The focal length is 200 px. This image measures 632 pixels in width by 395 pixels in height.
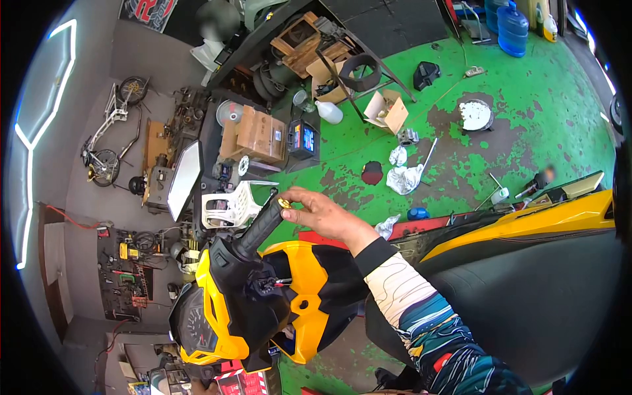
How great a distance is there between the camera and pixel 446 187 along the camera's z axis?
104.2 cm

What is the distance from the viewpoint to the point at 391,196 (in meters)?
1.275

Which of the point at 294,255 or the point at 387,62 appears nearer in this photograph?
the point at 294,255

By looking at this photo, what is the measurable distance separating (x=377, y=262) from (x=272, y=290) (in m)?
0.334

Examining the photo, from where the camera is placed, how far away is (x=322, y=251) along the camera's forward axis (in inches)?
26.97

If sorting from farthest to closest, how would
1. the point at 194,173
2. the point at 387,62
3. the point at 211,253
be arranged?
the point at 387,62, the point at 211,253, the point at 194,173

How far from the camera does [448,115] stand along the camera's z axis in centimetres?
106.6

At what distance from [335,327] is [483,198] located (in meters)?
1.022

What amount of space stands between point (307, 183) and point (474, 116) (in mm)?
1397

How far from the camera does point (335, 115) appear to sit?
62.12 inches

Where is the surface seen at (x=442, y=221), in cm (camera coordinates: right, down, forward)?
(64.6, 15.6, 93.2)

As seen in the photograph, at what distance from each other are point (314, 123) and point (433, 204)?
1.297m

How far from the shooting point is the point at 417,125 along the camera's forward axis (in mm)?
1211

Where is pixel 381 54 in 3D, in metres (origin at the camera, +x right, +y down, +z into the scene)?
(0.503, -1.136, 1.336)

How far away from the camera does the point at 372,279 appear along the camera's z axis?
30.3 cm

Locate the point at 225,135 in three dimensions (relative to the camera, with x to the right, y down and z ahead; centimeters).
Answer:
(-97.7, -58.0, 188.0)

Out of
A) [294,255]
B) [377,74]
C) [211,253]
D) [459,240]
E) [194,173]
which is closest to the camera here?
[194,173]

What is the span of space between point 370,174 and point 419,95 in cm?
70.6

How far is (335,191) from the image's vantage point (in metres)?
1.585

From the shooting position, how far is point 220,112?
219.7 centimetres

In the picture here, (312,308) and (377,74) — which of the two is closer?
(312,308)

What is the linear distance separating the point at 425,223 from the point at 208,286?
1.024 meters

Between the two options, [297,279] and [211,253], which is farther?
[297,279]
